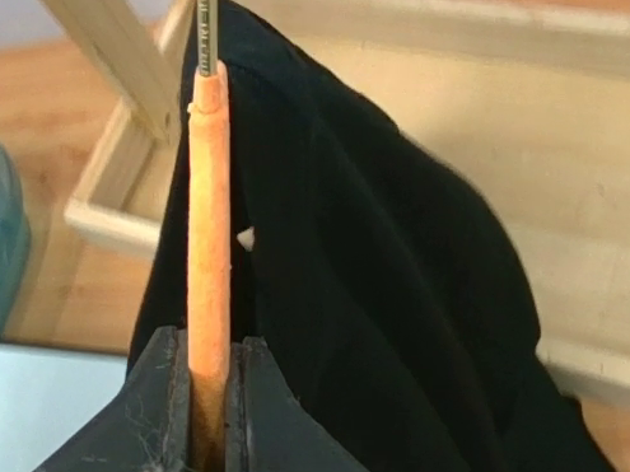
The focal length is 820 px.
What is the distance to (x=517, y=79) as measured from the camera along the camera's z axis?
612 mm

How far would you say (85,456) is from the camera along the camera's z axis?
0.085 meters

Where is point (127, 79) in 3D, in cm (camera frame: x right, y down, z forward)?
(-13.7, -11.4, 59.0)

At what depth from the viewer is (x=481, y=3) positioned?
0.595 metres

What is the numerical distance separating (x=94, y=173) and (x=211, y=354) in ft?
1.723

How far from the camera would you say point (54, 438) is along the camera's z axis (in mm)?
508

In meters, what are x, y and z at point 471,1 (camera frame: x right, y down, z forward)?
(0.108, -0.165, 0.599)

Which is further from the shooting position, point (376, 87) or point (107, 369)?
point (376, 87)

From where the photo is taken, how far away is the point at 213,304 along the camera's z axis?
0.121 m

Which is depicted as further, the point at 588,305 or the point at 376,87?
the point at 376,87

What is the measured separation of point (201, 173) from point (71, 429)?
17.02 inches

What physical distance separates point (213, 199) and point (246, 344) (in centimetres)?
2.4

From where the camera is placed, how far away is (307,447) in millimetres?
90

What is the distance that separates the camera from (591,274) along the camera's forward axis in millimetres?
539

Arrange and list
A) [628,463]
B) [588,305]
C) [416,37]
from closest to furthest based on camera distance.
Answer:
[628,463], [588,305], [416,37]

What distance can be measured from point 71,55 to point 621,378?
0.542m

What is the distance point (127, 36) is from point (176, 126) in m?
0.104

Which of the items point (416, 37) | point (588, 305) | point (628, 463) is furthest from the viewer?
point (416, 37)

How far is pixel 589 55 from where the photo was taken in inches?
23.03

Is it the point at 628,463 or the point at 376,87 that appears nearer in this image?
the point at 628,463

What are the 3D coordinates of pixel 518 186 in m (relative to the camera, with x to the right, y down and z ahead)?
(0.136, -0.033, 0.577)

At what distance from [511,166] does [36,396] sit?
0.356 metres

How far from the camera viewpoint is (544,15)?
578 mm
